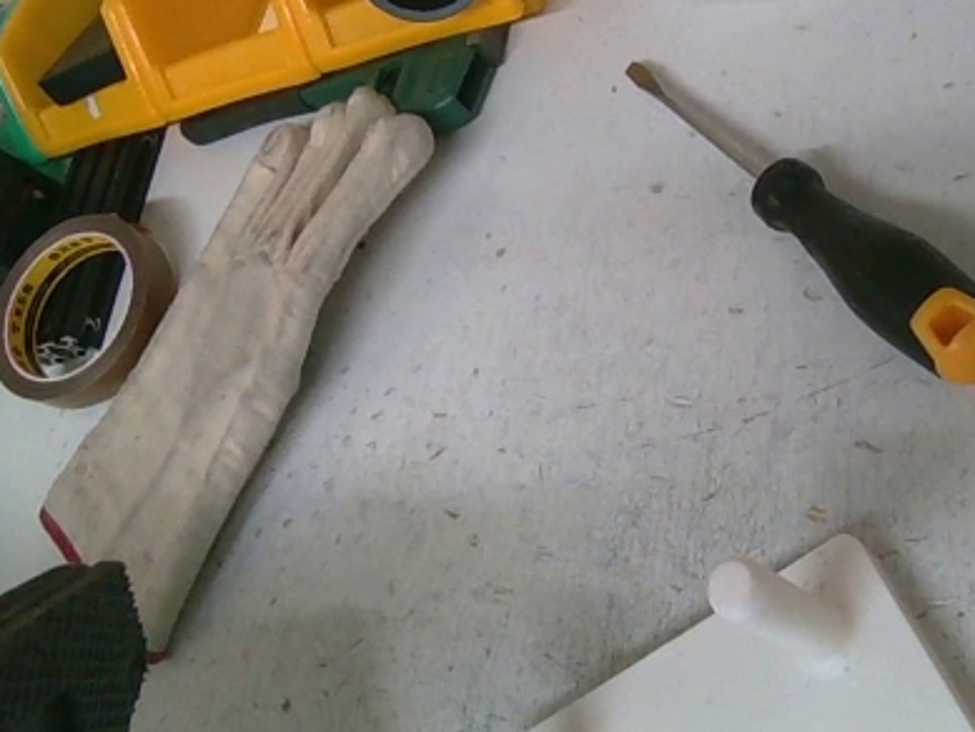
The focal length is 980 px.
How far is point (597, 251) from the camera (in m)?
0.36
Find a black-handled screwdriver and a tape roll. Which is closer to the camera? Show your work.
Black-handled screwdriver: at (913, 294), depth ≈ 26.3 cm
Tape roll: at (88, 236), depth ≈ 50.4 cm
Depths: 26.3 < 50.4
Answer: black-handled screwdriver
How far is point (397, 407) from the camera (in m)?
0.38
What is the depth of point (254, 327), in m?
0.40
